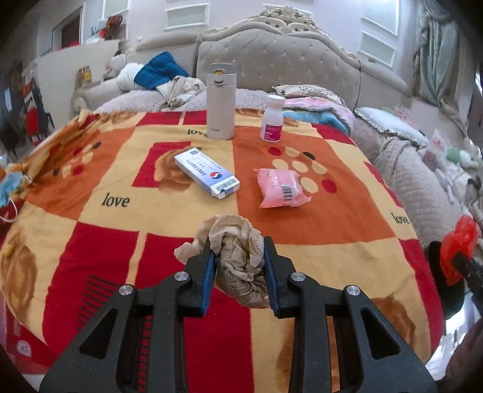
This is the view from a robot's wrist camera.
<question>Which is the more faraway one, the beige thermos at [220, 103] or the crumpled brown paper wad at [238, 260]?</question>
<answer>beige thermos</answer>
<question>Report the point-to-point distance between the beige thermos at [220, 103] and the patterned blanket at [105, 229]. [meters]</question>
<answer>0.314</answer>
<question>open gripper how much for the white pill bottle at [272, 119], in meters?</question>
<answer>0.046</answer>
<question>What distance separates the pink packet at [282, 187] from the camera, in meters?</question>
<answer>0.257</answer>
